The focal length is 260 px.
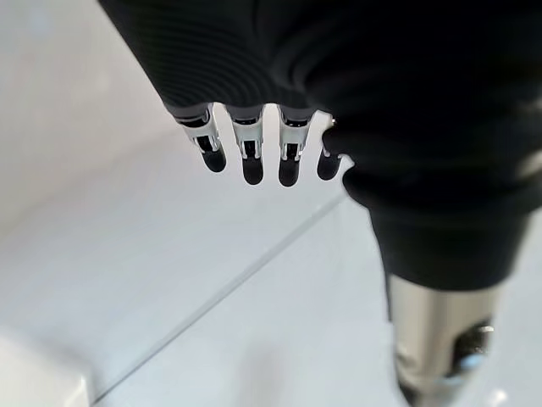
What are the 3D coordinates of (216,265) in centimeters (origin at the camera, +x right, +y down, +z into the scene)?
(-14.1, 11.1, 61.7)

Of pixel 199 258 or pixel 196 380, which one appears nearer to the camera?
pixel 196 380

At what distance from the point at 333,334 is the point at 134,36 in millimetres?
510

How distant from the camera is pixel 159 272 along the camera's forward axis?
0.64 metres

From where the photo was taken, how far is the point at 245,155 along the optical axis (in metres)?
0.20

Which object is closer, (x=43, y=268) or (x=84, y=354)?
(x=84, y=354)

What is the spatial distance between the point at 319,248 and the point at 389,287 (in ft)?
1.66

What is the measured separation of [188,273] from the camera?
61.9 cm

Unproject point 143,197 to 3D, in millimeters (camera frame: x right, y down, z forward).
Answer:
(-398, -60, 795)

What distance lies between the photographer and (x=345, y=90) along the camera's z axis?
48mm

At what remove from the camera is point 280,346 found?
483mm

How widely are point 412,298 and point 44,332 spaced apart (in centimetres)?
75.1

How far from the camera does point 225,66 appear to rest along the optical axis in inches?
2.45

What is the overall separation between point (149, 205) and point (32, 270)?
0.33 m

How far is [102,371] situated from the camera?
494mm

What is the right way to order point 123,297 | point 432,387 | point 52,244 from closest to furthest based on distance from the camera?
point 432,387 < point 123,297 < point 52,244

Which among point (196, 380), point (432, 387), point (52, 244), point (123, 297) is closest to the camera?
point (432, 387)

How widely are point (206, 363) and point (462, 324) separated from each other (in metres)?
0.45

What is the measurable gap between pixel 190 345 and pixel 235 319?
0.09 metres

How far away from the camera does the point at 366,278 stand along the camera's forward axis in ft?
1.78

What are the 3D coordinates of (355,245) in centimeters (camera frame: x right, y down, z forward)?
(17.8, 6.2, 60.5)

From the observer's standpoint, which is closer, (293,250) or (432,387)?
(432,387)

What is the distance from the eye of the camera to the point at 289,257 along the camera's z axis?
607mm
